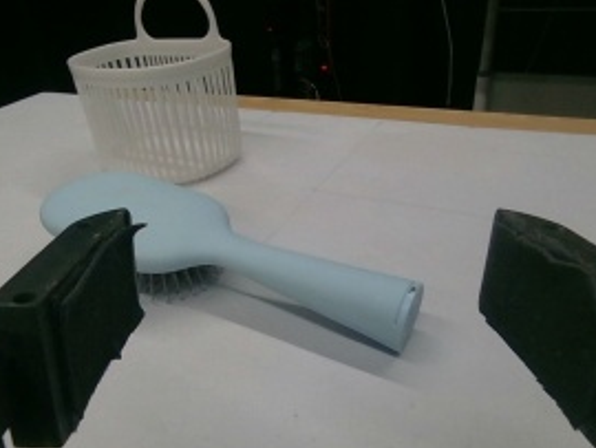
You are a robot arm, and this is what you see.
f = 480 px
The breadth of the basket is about 11.6 cm.
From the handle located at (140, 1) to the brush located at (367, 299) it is 33.3 cm.
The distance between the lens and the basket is 32.2 cm.
